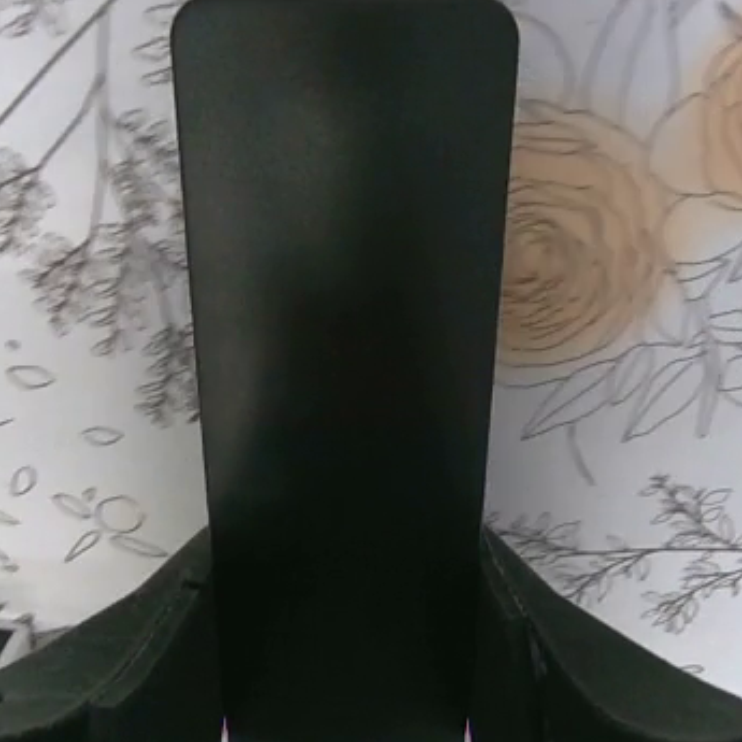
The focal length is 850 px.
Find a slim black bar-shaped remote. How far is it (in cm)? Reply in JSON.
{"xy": [345, 119], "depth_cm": 9.8}
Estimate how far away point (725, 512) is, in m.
0.150
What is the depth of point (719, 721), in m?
0.067
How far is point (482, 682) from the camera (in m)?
0.123
